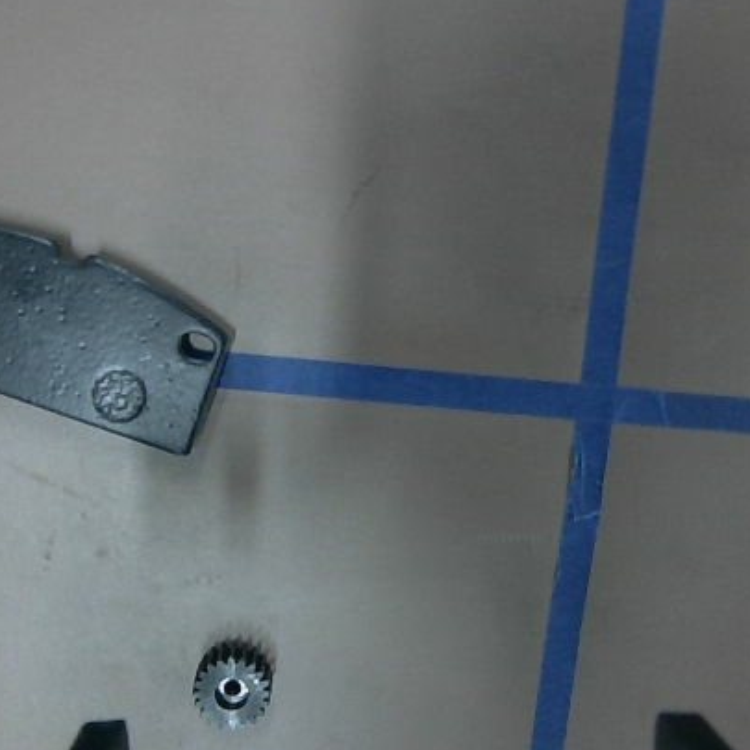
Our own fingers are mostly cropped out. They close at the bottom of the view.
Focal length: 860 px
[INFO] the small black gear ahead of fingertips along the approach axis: 0.08 m
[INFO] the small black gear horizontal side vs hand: left
